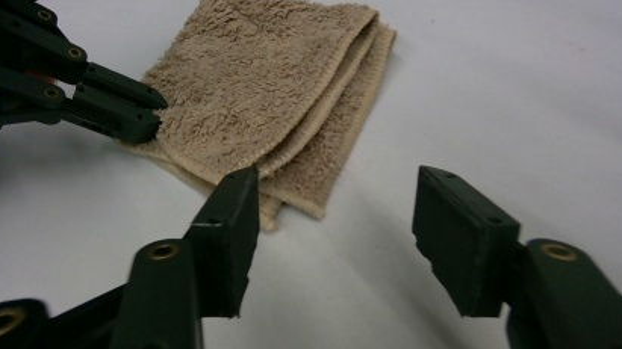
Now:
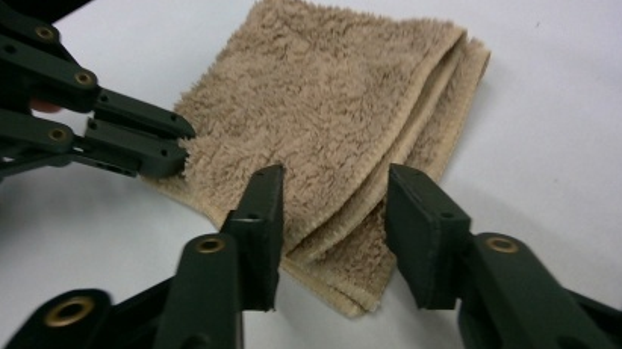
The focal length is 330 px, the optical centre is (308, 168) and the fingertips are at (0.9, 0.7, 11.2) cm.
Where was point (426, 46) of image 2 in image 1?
[349, 23]
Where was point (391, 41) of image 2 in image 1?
[323, 22]
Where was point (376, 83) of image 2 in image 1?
[311, 52]
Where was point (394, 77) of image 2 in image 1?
[324, 46]
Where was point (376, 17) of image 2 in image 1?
[311, 4]
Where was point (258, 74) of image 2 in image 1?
[215, 54]
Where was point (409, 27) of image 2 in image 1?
[336, 11]
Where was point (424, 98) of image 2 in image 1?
[349, 62]
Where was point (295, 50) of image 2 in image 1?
[246, 33]
